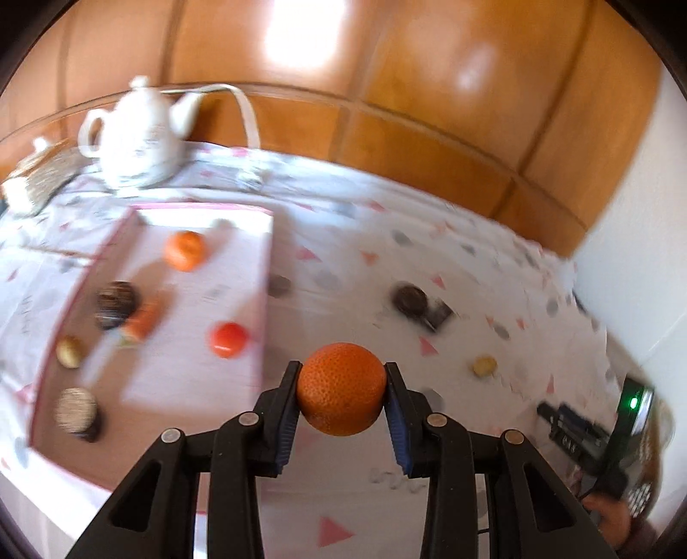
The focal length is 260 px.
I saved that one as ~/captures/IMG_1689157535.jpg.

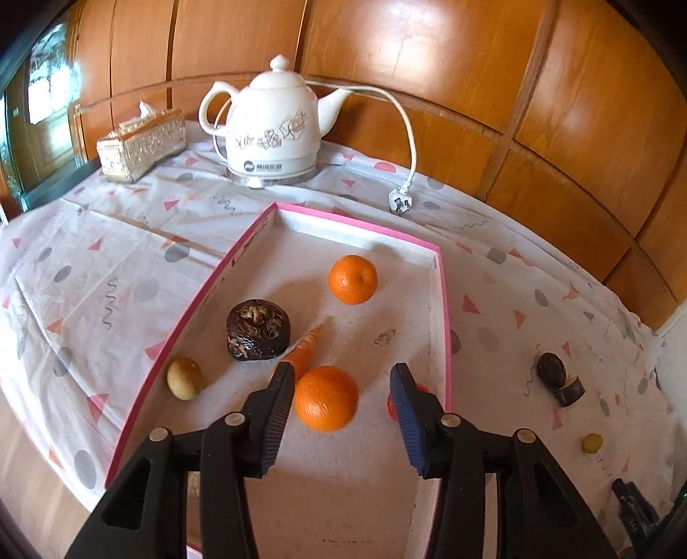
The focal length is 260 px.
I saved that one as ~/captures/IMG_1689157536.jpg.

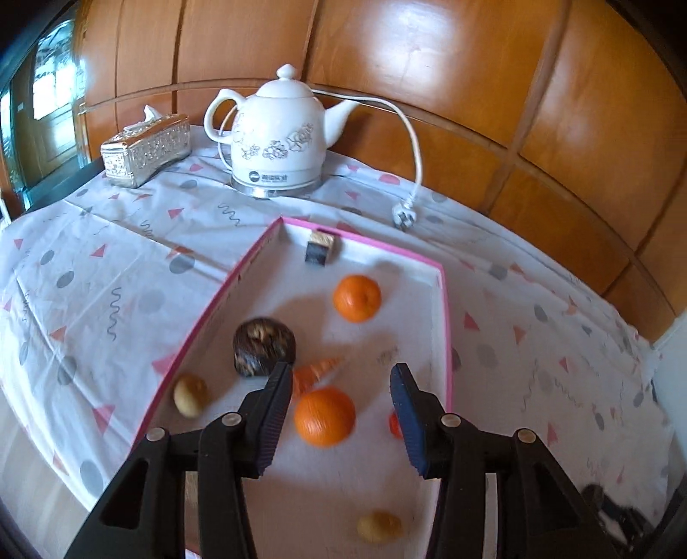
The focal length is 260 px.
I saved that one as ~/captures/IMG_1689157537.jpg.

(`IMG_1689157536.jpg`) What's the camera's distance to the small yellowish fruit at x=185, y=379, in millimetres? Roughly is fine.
137 millimeters.
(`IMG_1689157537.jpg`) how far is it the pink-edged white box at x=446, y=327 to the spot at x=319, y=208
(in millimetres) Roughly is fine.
Roughly 214 millimeters.
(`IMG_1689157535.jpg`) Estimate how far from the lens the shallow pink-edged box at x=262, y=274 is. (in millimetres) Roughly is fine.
The shallow pink-edged box at x=262, y=274 sits about 220 millimeters away.
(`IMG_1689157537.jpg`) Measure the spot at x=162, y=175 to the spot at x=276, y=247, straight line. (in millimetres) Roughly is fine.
They're about 317 millimeters apart.
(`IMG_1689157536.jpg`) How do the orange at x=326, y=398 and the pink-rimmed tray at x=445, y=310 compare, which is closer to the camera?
the orange
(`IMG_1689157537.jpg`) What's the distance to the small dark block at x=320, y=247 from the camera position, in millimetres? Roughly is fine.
That's 249 millimeters.
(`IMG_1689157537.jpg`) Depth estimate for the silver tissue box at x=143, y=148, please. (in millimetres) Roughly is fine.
Approximately 306 millimeters.
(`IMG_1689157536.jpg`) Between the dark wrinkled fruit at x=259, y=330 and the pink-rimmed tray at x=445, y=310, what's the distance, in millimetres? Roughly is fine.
Looks like 145 millimeters.
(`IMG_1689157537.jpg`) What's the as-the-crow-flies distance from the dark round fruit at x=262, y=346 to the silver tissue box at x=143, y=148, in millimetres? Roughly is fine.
Straight line: 436 millimeters.
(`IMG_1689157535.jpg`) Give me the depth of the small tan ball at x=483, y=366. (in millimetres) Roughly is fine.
Its depth is about 247 millimeters.
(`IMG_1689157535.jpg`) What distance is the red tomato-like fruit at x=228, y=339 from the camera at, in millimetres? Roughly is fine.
Maybe 179 millimeters.
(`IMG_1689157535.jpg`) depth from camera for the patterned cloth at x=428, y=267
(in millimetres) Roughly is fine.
Around 362 millimeters.
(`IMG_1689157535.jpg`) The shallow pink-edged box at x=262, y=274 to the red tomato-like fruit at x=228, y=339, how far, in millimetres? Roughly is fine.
67 millimeters or so.
